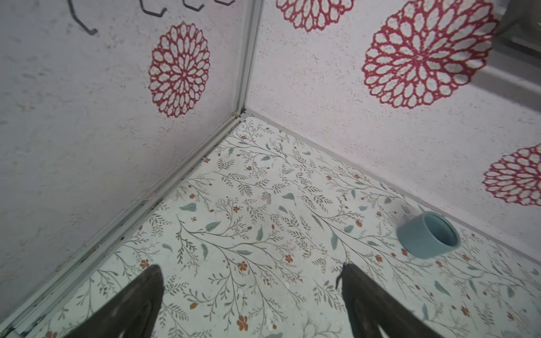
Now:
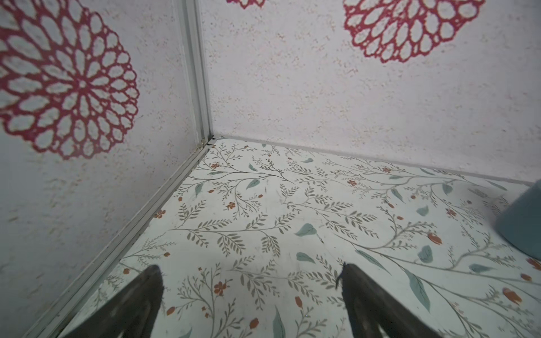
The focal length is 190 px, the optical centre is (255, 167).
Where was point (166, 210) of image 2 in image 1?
[210, 159]
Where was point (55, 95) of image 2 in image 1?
[172, 82]
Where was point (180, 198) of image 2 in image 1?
[219, 154]
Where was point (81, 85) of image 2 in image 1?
[183, 75]
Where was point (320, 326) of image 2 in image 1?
[279, 238]
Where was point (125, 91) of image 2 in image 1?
[201, 77]
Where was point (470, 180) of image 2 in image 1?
[407, 200]
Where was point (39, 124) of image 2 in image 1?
[163, 97]
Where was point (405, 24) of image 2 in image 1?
[403, 83]
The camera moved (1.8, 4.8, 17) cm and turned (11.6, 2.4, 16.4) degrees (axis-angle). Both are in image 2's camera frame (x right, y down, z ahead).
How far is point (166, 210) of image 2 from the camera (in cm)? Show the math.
Match in image 1: (210, 159)
Lens distortion: small
With the camera's turn undone = (210, 159) rotated by (-11.6, -2.4, -16.4) degrees = (206, 212)
Disparity in x = 206 - 166 = 40 px
Pixels from centre = 206 - 255 = -49 px
Depth = (focal length * move right - pixels from centre * move ahead) / disparity = (190 * 1.8 - (-49) * 17) / 40 = (342 - (-833)) / 40 = 1175 / 40 = 29.4 cm
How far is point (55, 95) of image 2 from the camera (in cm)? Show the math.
Match in image 1: (172, 82)
Lens distortion: small, but non-square pixels can throw off triangulation
Depth ≈ 20.9 cm
